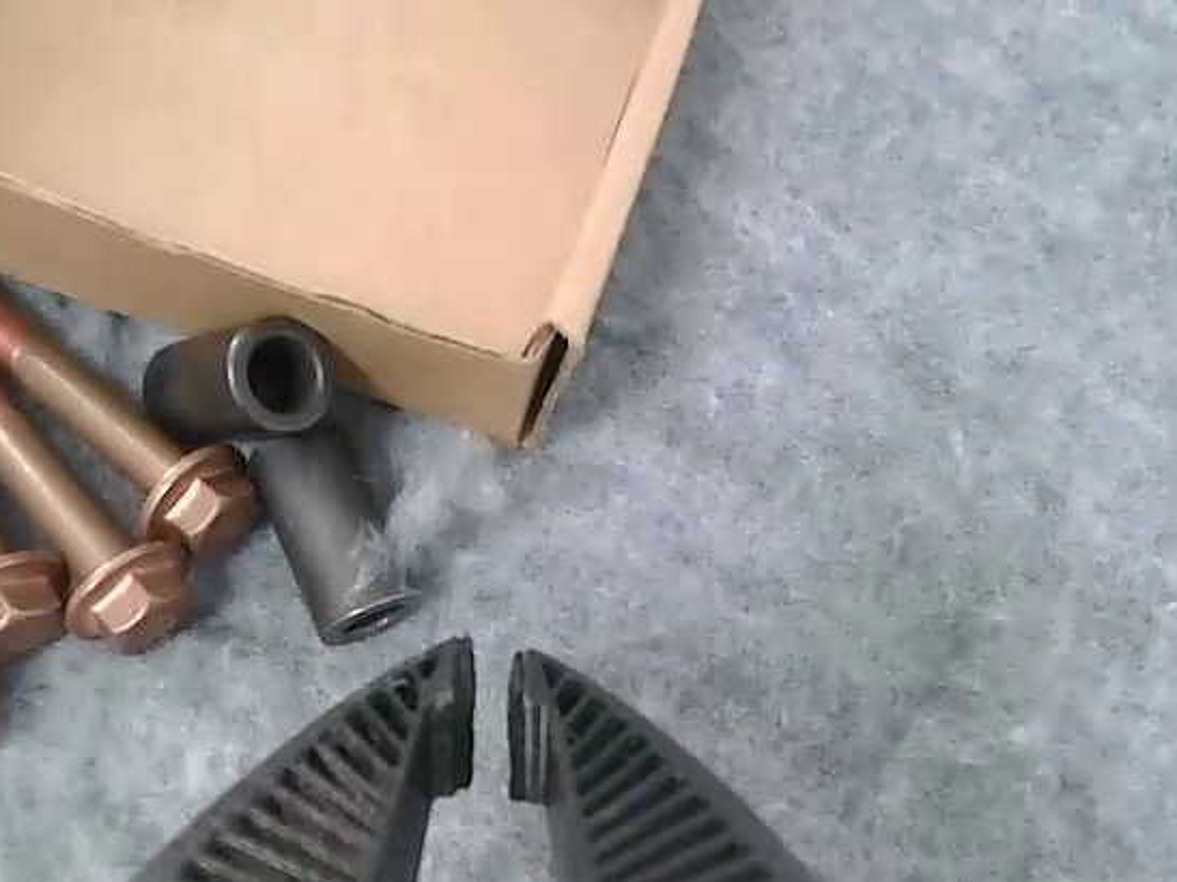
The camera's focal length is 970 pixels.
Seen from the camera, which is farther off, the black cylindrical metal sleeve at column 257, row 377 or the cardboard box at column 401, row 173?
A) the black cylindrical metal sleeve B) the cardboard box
B)
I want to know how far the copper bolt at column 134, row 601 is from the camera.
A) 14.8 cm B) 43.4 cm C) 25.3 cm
A)
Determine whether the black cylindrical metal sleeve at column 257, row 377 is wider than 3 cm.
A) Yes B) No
B)
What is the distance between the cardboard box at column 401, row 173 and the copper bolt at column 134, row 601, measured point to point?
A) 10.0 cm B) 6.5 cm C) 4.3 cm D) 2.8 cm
A)
